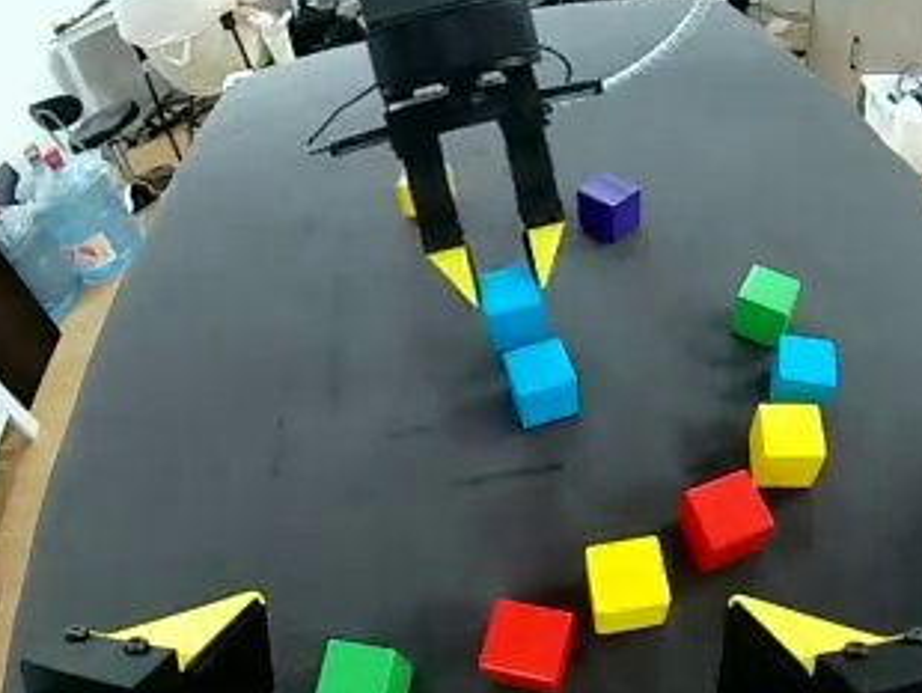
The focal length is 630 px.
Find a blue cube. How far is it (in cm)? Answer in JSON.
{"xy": [539, 370], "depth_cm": 31.0}
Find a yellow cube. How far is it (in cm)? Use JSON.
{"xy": [626, 569], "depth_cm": 23.9}
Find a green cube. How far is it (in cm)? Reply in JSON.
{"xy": [361, 676], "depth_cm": 22.4}
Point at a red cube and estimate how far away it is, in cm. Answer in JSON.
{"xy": [724, 513], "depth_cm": 24.7}
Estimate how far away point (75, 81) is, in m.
2.198
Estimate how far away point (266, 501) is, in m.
0.318
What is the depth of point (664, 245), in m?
0.400
